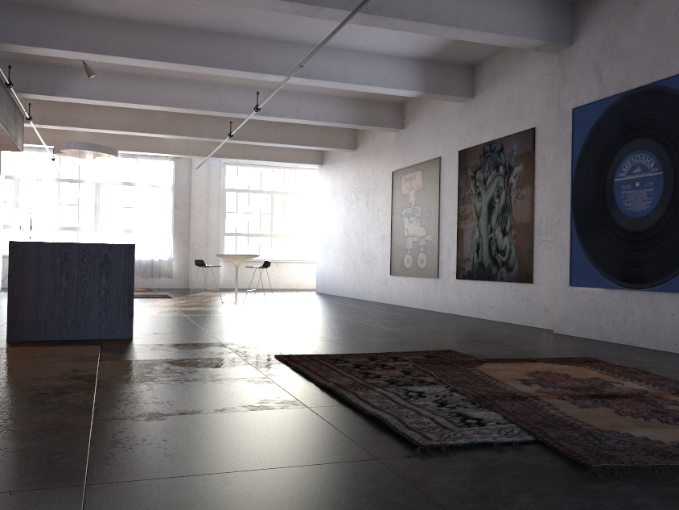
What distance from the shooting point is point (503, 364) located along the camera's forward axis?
5.53 metres

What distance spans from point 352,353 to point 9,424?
3.32m

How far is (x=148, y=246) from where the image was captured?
2062 centimetres

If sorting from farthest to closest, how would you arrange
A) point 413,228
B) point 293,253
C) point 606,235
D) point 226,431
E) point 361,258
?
1. point 293,253
2. point 361,258
3. point 413,228
4. point 606,235
5. point 226,431

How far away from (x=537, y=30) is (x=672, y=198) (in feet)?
8.98

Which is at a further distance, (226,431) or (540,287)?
(540,287)

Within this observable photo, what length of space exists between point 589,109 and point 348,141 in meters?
9.12

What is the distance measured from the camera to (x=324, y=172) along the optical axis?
63.2 ft

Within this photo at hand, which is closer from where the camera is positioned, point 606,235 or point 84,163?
point 606,235

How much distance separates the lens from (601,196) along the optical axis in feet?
25.5

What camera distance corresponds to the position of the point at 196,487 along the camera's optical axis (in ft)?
8.39

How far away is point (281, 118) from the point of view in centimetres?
1335

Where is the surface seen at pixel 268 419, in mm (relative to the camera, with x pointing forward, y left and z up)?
(3668, 360, -837)

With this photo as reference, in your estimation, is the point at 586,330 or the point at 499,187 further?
the point at 499,187

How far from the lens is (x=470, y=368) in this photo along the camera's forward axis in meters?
5.28

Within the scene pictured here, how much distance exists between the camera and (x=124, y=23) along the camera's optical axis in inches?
380

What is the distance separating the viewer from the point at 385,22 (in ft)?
25.8

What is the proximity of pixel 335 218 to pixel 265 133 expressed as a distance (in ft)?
10.4

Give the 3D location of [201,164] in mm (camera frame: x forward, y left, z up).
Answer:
(19078, 3614, 2371)

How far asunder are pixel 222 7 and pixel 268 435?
7.02 m

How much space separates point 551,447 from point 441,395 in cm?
116

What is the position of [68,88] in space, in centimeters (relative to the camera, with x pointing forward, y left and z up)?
(1219, 448, 276)

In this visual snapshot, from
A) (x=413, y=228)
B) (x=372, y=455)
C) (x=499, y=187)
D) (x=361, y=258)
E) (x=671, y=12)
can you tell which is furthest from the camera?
(x=361, y=258)
